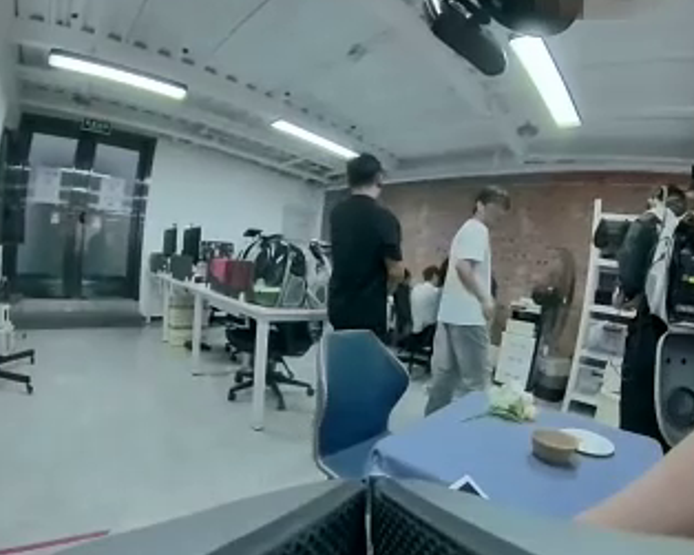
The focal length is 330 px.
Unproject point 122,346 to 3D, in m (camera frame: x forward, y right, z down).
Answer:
(3.360, -2.545, 0.725)

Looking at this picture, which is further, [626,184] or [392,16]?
[626,184]

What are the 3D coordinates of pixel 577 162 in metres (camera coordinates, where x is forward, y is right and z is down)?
(3.500, 2.780, -1.467)

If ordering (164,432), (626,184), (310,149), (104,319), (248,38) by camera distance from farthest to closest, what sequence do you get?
(310,149)
(104,319)
(626,184)
(248,38)
(164,432)

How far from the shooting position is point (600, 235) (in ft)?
8.883

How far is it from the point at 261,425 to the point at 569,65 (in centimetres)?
361.3

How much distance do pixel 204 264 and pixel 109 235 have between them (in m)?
2.565

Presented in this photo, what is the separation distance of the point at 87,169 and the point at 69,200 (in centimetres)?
49.4

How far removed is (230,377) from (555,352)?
3.626 meters

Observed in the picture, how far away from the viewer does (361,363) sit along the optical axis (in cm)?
117.6

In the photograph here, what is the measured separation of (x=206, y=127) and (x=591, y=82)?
15.624 feet

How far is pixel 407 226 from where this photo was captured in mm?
5190

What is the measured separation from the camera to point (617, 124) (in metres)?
2.774

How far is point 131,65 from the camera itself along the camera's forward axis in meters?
2.672

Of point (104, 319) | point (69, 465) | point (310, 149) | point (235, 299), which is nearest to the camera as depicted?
point (69, 465)

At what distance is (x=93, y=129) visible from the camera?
3542 millimetres

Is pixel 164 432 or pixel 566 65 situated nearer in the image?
pixel 164 432

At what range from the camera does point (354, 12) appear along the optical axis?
223.3 centimetres

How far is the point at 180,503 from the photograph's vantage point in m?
1.212

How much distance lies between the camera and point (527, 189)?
3.967 metres

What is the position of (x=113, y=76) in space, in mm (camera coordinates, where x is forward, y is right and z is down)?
(2389, -2009, -1772)

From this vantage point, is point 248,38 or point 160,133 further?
point 160,133

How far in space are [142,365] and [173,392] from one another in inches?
29.87
